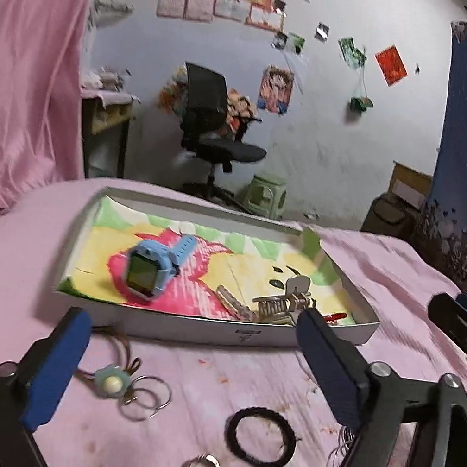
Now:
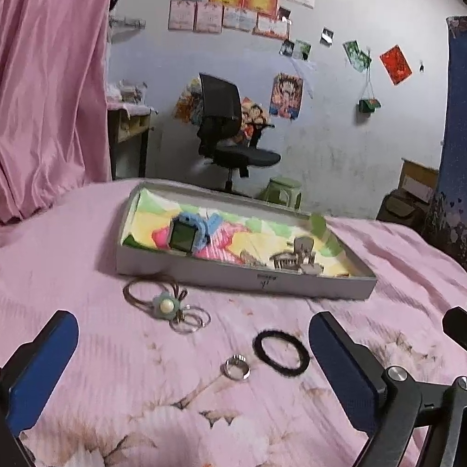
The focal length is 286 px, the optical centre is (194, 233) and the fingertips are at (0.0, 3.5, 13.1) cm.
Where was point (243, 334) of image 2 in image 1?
[214, 418]
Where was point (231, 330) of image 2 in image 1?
[198, 413]
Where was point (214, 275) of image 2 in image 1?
[180, 330]
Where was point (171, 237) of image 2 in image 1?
[128, 273]
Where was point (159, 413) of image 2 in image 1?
out of view
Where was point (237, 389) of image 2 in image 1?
out of view
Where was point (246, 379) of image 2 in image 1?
out of view
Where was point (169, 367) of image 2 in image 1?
out of view
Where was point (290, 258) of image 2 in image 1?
[278, 300]
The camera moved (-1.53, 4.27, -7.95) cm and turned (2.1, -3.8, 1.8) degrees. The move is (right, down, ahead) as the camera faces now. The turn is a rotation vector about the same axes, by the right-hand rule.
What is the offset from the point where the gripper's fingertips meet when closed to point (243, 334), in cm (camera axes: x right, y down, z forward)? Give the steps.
Match in image 1: (214, 418)
Lens distortion: too large to triangulate
Depth ≈ 24.3 cm
Right of the camera ≈ 4.4 cm
Down from the camera ≈ 9.1 cm
From the fingertips = (right, down, depth) - fingertips = (4.4, 9.1, 24.3) - (0.0, 3.5, 13.1) = (4.4, 5.6, 11.2) cm
Would closing now pinch that exact spot? no
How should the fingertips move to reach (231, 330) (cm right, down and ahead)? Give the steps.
Match in image 1: (198, 413)
Lens distortion: too large to triangulate
Depth ≈ 24.5 cm
Right of the camera ≈ 3.4 cm
Down from the camera ≈ 8.7 cm
From the fingertips = (right, down, depth) - fingertips = (3.4, 8.7, 24.5) - (0.0, 3.5, 13.1) = (3.4, 5.2, 11.4) cm
Would closing now pinch that exact spot? no
